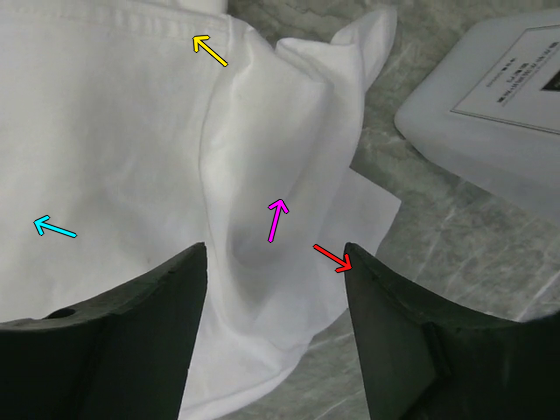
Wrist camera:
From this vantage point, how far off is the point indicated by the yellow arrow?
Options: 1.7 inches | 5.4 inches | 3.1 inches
5.4 inches
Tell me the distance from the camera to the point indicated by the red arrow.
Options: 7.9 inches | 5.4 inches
5.4 inches
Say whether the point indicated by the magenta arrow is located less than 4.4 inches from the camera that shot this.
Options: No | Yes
No
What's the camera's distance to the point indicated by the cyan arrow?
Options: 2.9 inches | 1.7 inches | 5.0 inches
5.0 inches
